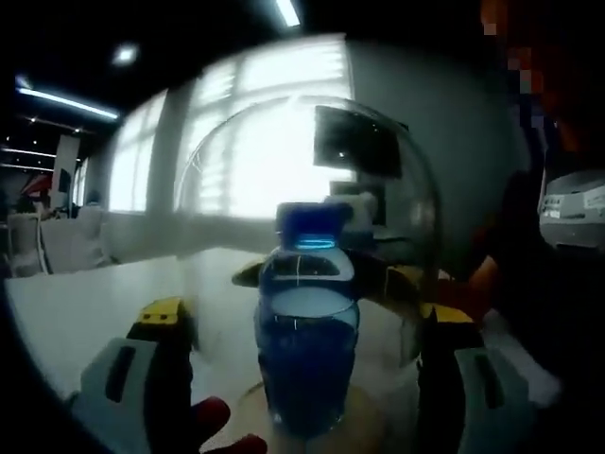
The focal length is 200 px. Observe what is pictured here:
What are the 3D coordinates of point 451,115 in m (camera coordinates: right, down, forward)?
(1.099, -0.793, 1.075)

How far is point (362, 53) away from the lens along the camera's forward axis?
4.267 feet

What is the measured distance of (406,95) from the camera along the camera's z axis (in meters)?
1.203

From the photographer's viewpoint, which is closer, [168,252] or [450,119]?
[450,119]

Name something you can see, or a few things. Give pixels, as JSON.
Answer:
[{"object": "dark shirt", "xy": [530, 265]}, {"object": "white table", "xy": [85, 312]}, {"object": "Mizone bottle", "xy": [307, 349]}, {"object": "clear dome cover", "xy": [397, 189]}]

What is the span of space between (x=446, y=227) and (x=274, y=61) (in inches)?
84.56

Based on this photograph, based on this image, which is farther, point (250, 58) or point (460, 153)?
point (250, 58)

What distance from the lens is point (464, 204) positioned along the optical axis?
3.491ft

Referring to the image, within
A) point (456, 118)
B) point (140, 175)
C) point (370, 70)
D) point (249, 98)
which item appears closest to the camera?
point (456, 118)

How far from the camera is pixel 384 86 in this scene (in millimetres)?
1255

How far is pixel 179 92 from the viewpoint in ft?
6.108

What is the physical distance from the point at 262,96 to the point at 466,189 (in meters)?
1.856

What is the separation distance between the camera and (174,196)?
5.731 feet

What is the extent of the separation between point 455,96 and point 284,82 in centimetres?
150.7

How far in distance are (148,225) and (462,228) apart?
306.7 centimetres

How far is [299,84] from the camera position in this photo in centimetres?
148.2

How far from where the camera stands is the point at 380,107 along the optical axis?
1.273m

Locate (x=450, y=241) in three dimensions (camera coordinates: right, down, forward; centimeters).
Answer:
(97.1, 14.8, 110.0)
